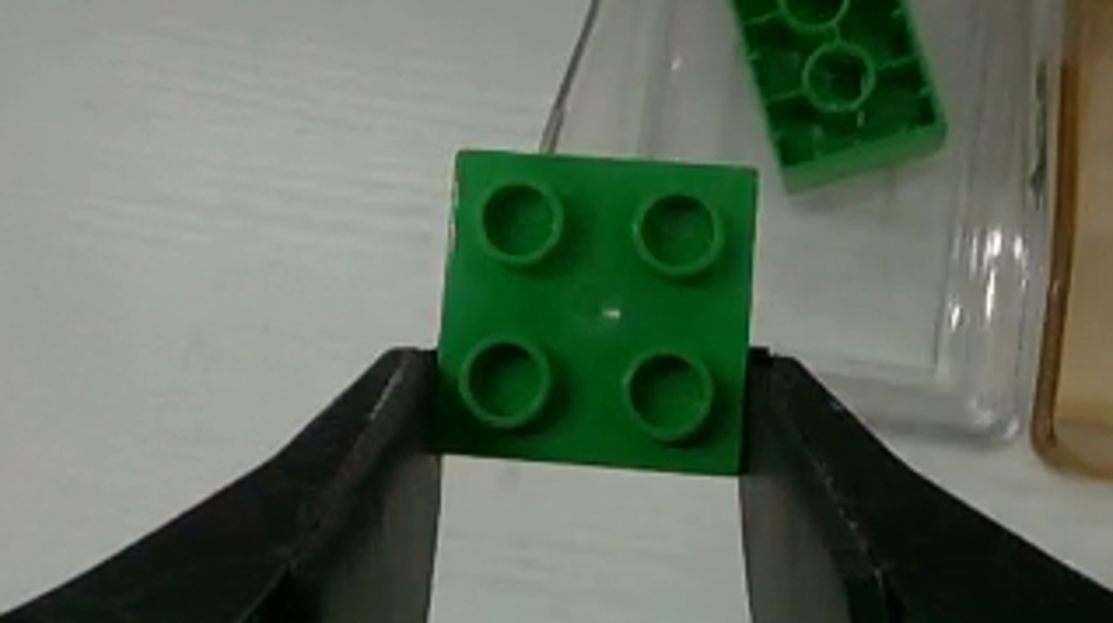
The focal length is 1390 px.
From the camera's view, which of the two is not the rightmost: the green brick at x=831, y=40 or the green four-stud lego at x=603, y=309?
the green four-stud lego
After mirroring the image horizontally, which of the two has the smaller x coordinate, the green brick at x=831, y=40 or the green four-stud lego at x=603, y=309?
the green brick
